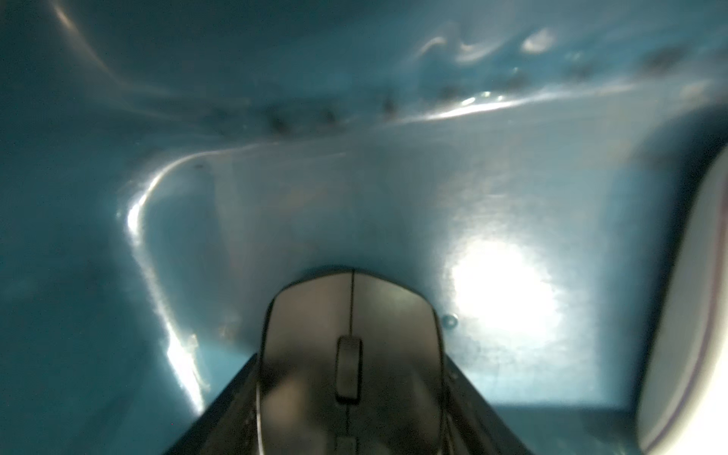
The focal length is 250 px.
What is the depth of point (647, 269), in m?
0.075
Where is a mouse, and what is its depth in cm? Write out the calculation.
Position in the image: (352, 359)
Edges: (259, 362), (443, 362)
Span in the image = 443 - 259 = 184 px
True span: about 5.3 cm
Distance from the camera = focal length * true span / span in the image = 250 * 5.3 / 184 = 7.2 cm
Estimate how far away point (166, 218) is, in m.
0.083
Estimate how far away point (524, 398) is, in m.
0.093
